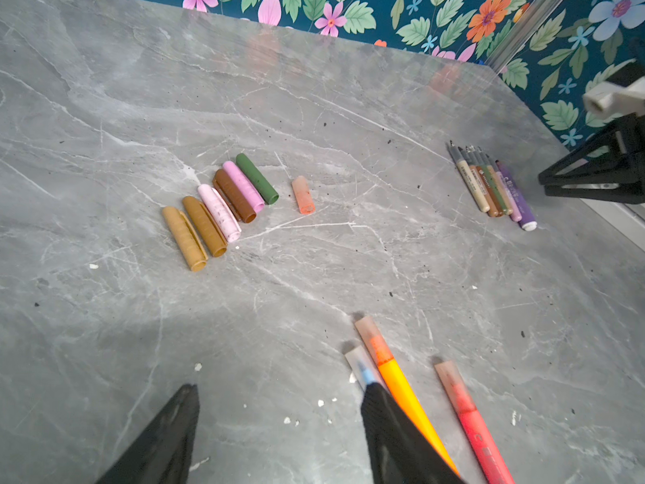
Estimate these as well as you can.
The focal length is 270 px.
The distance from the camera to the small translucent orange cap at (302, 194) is 27.8 cm.
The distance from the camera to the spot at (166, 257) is 20.3 cm.
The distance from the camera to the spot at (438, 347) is 26.4 cm.
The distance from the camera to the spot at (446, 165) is 42.8 cm.
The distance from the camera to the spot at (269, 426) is 17.7 cm.
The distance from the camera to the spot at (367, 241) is 29.4 cm.
